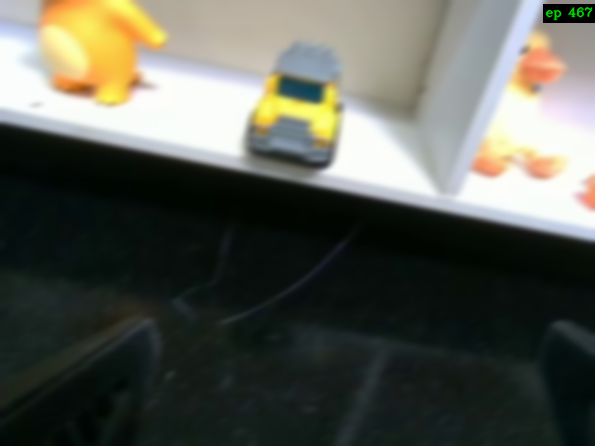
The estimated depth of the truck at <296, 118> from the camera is 26.1 cm.
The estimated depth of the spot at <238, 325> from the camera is 28.9 cm.
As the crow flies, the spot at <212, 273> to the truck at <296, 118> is 14.4 cm.
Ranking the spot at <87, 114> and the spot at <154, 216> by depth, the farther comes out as the spot at <154, 216>.
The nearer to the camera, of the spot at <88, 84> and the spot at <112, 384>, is the spot at <112, 384>.
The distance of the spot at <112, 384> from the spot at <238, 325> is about 20.6 cm.
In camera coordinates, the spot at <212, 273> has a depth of 32.8 cm.
